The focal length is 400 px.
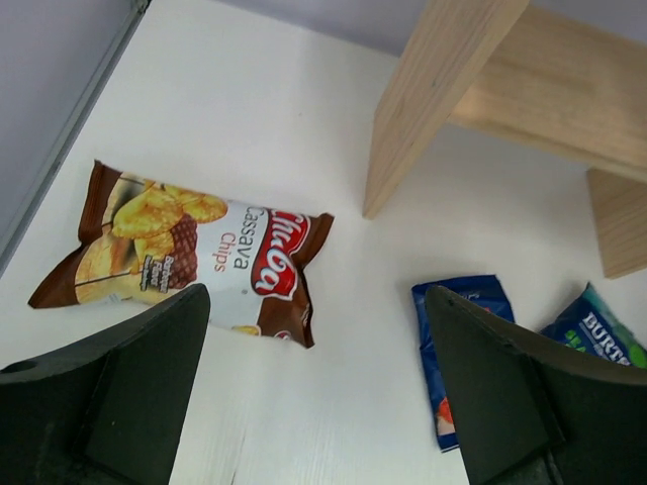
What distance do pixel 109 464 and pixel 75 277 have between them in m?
0.33

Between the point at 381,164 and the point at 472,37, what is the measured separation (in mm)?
207

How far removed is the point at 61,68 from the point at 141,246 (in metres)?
0.31

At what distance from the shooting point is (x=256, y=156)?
537mm

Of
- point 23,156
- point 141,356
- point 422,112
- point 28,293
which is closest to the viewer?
point 141,356

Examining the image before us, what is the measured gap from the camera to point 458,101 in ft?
1.09

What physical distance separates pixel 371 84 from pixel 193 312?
59.5 cm

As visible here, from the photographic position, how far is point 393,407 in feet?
1.46

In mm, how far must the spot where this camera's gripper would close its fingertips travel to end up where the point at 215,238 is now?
260

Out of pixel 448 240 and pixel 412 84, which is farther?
pixel 448 240

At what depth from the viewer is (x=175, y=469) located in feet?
1.23

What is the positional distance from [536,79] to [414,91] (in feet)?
0.40

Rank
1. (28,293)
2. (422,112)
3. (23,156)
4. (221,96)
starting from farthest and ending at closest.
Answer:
(221,96) → (23,156) → (28,293) → (422,112)

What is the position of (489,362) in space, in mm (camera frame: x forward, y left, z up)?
(96, -40, -28)

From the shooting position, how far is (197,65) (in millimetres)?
579

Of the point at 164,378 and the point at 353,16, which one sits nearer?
the point at 164,378

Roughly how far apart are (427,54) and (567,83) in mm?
148

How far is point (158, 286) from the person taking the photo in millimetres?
371

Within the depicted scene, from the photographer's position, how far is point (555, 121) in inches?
14.73

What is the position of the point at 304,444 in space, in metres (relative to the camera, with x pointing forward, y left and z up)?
(0.410, 0.021, -0.207)

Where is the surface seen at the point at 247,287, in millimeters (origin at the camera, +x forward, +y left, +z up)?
(386, 76, -40)

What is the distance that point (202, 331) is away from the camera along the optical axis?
143 millimetres

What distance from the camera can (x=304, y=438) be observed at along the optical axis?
0.41 metres

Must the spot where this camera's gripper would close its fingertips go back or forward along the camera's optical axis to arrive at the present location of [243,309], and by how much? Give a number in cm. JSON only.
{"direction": "forward", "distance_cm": 25.2}

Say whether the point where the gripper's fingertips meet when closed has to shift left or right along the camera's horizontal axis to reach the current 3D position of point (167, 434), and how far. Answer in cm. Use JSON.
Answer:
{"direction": "left", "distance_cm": 4.2}

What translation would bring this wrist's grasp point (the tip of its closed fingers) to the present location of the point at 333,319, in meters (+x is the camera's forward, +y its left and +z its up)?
(0.320, -0.011, -0.068)
